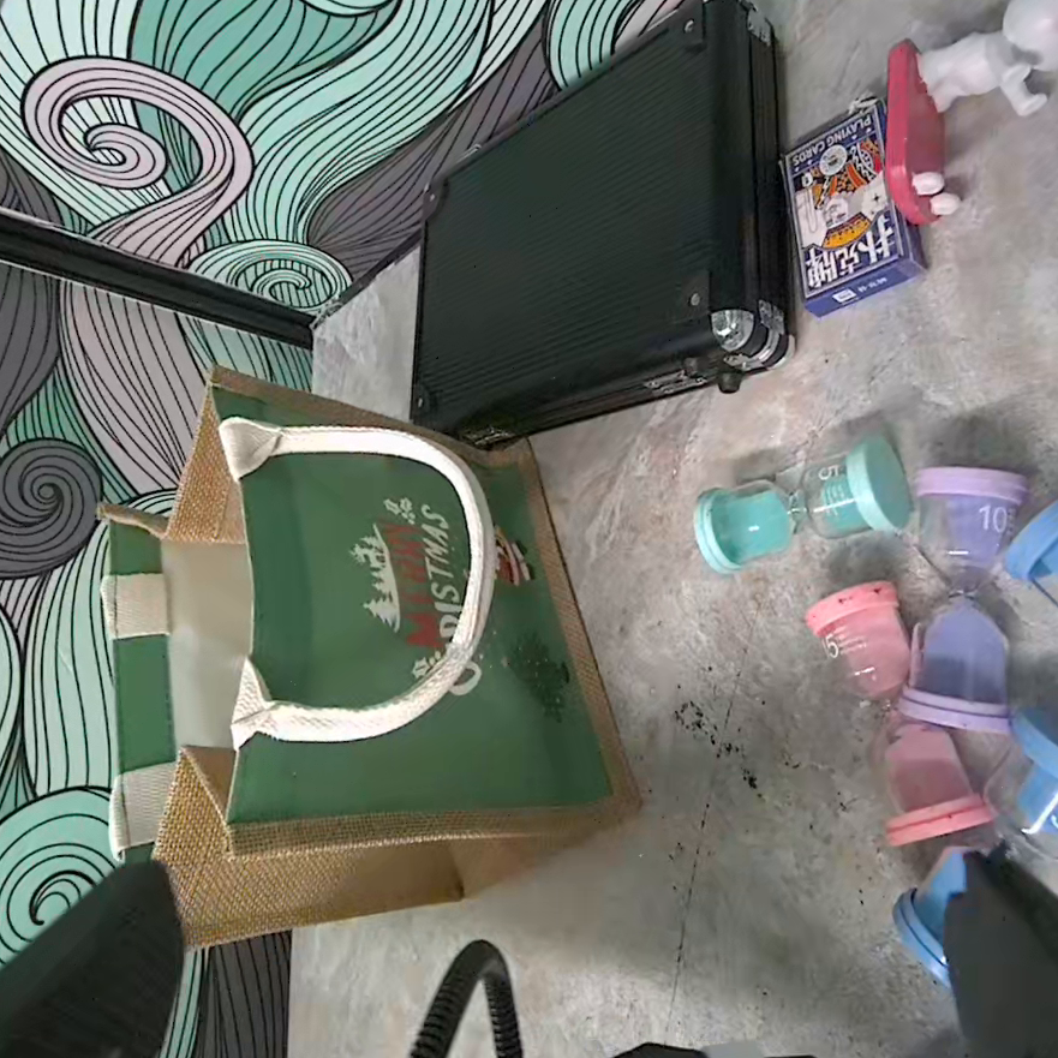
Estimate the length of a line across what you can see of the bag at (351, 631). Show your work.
Physical size ≈ 28.4 cm
Opposite edges: (113, 675), (571, 592)
Size in pixels = √((571 − 113)² + (675 − 592)²) = 465 px
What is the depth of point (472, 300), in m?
0.579
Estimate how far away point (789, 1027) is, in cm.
38.9
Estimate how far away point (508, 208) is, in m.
0.567
